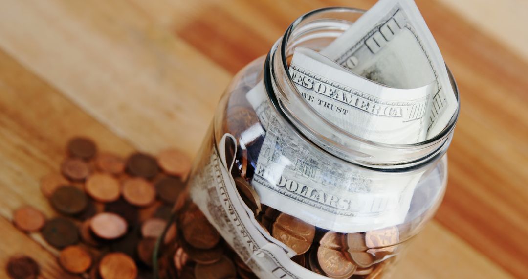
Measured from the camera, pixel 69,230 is 51.3 cm away.
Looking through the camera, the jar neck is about 36.7 cm away.
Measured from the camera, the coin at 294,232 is 38.9 cm away.
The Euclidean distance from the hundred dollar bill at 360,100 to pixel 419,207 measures 7.7 cm.
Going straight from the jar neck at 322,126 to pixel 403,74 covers 6.4 cm.
